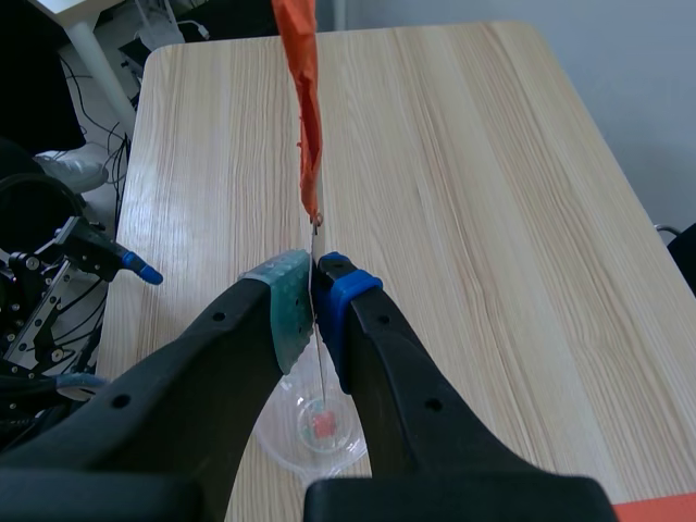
Prompt: Is the camera more than 30 cm away from the point at 166,117? Return JSON.
Response: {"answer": true}

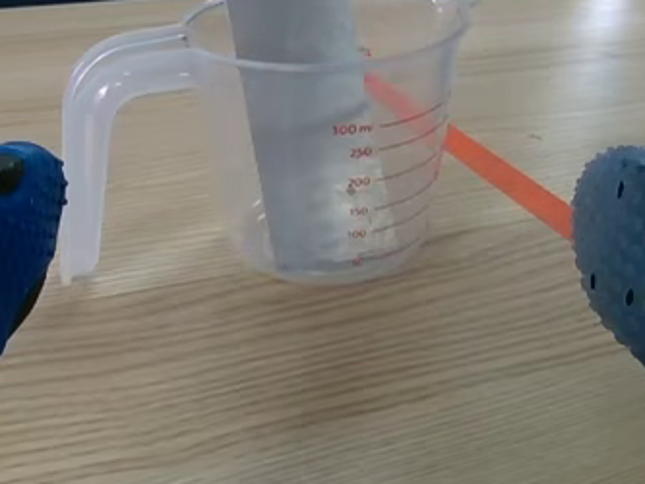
Prompt: Is the camera more than 13 cm away from the point at 473,277? Return JSON.
Response: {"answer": true}

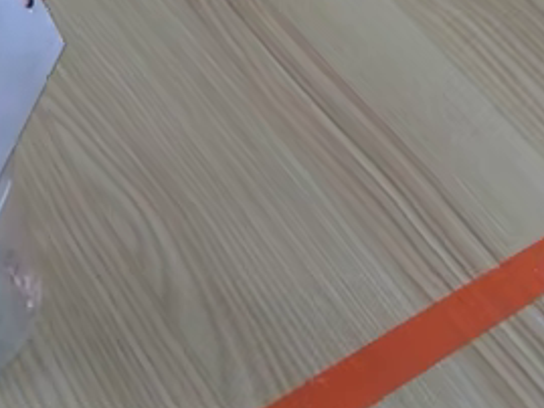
Prompt: Is the camera more than 70 cm away from the point at 213,334? Return JSON.
Response: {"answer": false}

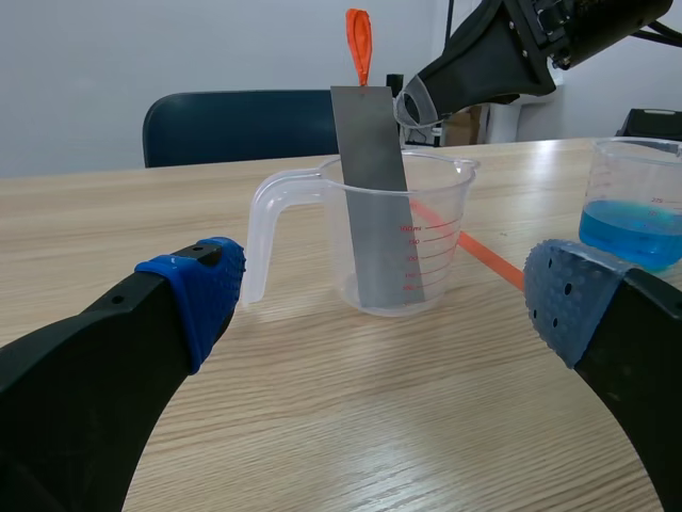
Prompt: Is the camera more than 50 cm away from the point at 124,111? Return JSON.
Response: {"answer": true}

